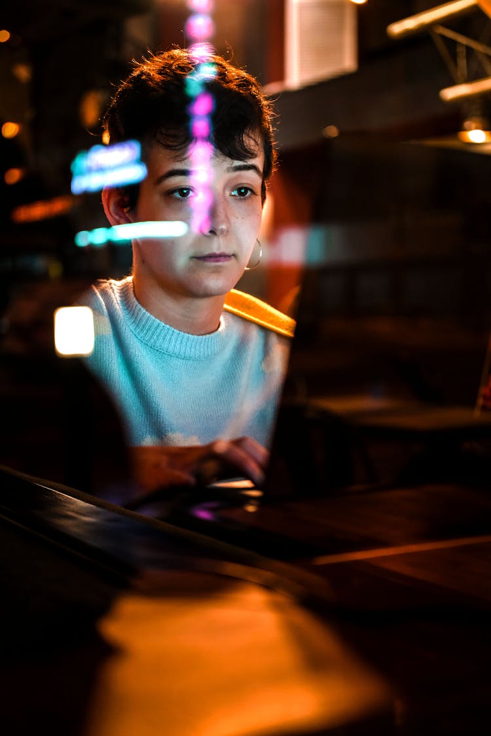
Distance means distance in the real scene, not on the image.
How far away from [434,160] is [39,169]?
21.6 feet

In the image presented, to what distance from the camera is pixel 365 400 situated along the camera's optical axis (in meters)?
3.14

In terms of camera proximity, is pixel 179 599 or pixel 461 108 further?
pixel 461 108

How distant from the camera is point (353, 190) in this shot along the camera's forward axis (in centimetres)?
750

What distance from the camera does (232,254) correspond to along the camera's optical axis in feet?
2.63

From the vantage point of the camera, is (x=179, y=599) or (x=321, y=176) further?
(x=321, y=176)

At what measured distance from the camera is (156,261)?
813 millimetres

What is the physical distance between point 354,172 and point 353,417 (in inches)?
265

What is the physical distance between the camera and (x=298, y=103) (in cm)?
101

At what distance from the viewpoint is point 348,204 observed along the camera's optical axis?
7625mm

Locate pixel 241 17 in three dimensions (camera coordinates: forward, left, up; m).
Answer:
(0.96, 0.00, 0.42)

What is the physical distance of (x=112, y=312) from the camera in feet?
2.75

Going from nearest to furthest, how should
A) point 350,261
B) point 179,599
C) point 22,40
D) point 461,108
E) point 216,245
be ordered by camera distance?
point 179,599 → point 216,245 → point 22,40 → point 461,108 → point 350,261

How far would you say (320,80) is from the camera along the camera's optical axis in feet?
4.09

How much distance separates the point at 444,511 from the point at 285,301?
17.0 inches

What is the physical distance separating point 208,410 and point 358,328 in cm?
626

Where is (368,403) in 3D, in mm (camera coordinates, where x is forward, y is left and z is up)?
(2502, -386, -111)

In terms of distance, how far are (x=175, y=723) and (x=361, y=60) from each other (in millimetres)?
1163

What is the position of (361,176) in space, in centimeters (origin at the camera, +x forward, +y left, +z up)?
(796, -116, 192)

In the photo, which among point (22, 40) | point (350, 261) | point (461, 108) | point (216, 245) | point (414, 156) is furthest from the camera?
point (414, 156)

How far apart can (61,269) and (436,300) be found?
246 inches

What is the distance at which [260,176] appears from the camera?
0.83m

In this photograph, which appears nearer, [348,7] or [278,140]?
[278,140]
